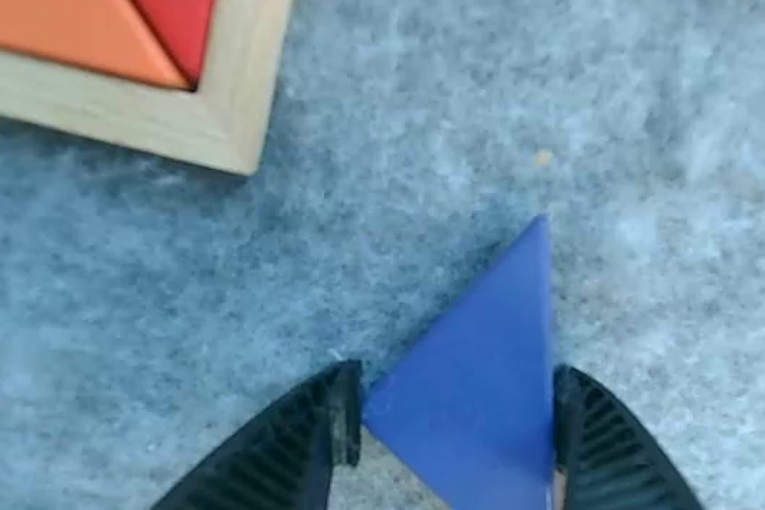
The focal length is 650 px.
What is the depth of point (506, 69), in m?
0.11
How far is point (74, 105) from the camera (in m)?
0.10
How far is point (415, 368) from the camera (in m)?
0.11
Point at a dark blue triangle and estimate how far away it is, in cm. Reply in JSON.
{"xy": [460, 409], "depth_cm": 10.9}
